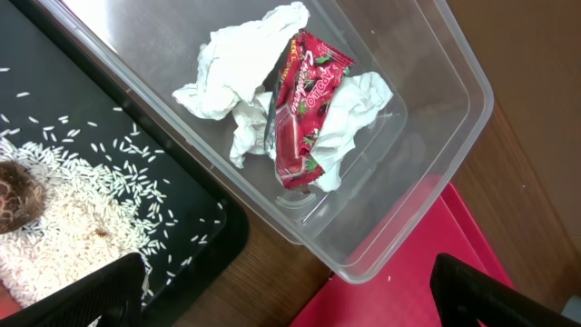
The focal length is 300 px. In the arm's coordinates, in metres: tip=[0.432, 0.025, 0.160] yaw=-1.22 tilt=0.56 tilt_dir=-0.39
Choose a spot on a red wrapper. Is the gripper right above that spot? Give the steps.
Red wrapper: at (318, 66)
Spot straight below the gripper: (210, 193)
Offset right in the image ≈ 0.081 m
Offset up in the image ≈ 0.107 m
Image right, in the arm's axes = (cos(yaw), sin(yaw)) = (cos(-1.22), sin(-1.22)) = (0.344, -0.939)
Image up, in the arm's axes = (-sin(yaw), cos(yaw)) = (0.939, 0.344)
Move = offset right × image right + offset up × image up = 0.081 × (0.344, -0.939) + 0.107 × (0.939, 0.344) = (0.128, -0.039) m
Target = tip + move = (0.432, 0.025) + (0.128, -0.039) = (0.560, -0.014) m
Distance to move = √(0.128² + (-0.039)²) = 0.134 m
Lined up (within 0.02 m)? 0.134 ≥ 0.02, so no
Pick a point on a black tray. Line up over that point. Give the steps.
Black tray: at (73, 89)
Spot straight below the gripper: (210, 193)
Offset right in the image ≈ -0.095 m
Offset up in the image ≈ 0.080 m
Image right, in the arm's axes = (cos(yaw), sin(yaw)) = (cos(-1.22), sin(-1.22)) = (0.344, -0.939)
Image up, in the arm's axes = (-sin(yaw), cos(yaw)) = (0.939, 0.344)
Move = offset right × image right + offset up × image up = -0.095 × (0.344, -0.939) + 0.080 × (0.939, 0.344) = (0.042, 0.117) m
Target = tip + move = (0.432, 0.025) + (0.042, 0.117) = (0.474, 0.142) m
Distance to move = √(0.042² + 0.117²) = 0.124 m
Lined up before the move (within 0.02 m)? 0.124 ≥ 0.02, so no
